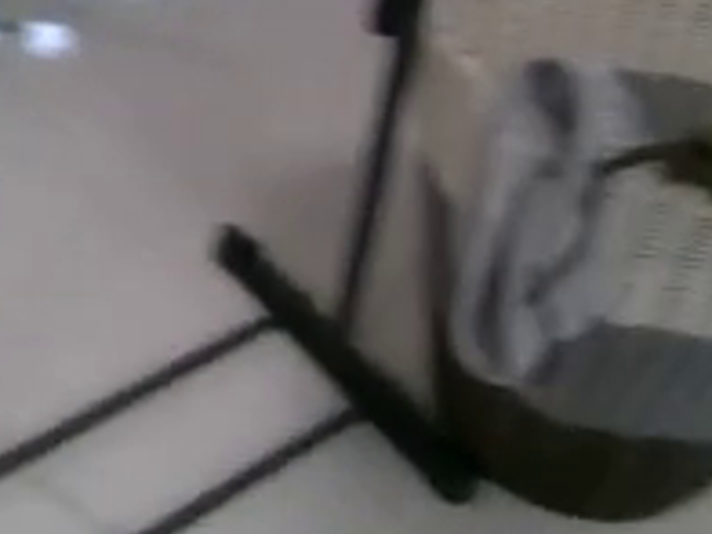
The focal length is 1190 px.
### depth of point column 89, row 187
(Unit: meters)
1.384

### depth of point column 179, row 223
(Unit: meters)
1.363

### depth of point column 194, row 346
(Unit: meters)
1.249

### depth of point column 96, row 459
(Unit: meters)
1.145

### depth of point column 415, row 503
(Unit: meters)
1.164

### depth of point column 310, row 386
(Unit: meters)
1.232

